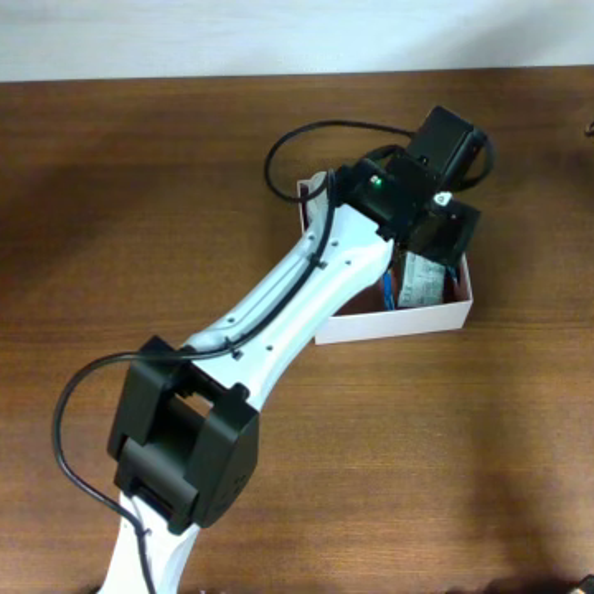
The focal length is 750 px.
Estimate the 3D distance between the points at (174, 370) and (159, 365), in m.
0.010
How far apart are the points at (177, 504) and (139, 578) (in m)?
0.120
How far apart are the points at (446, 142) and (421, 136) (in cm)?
2.2
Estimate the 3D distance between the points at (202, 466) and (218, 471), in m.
0.014
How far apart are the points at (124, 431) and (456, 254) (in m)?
0.398
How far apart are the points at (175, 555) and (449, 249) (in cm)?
38.5
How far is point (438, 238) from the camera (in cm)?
76.2
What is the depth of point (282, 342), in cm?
51.2
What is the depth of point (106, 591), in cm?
63.8
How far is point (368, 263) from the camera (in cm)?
56.2
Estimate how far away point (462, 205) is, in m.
0.754
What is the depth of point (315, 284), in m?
0.537
